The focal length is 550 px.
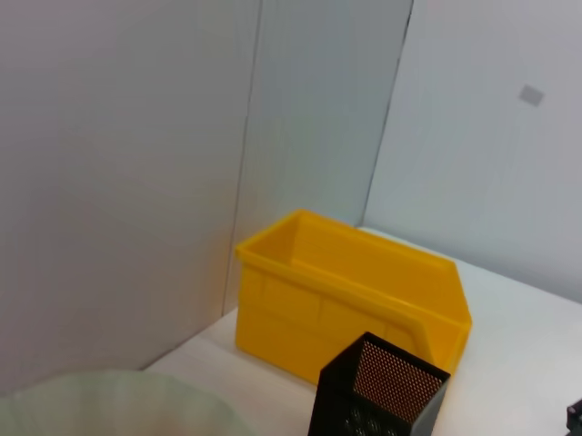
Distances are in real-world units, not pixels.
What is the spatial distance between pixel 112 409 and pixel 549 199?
67.4 centimetres

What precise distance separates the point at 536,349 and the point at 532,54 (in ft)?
1.31

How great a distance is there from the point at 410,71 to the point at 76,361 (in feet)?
2.10

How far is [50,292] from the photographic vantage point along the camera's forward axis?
1.296 feet

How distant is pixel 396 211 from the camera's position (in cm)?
93.1

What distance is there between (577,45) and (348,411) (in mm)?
616

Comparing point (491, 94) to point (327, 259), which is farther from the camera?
point (491, 94)

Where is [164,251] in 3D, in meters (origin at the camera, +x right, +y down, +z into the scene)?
(-0.107, 0.028, 0.492)

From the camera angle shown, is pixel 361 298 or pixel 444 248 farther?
pixel 444 248

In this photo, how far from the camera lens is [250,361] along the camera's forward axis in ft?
1.86

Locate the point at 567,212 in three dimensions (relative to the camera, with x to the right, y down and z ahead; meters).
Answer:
(0.411, -0.012, 0.813)

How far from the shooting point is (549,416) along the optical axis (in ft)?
1.84

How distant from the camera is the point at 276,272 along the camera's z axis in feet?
1.67

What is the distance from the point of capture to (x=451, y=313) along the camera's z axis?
584 mm

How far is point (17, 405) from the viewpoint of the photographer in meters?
0.39

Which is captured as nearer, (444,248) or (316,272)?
(316,272)

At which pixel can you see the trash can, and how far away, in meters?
(346,291), 0.482 meters

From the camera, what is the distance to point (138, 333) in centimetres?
50.2
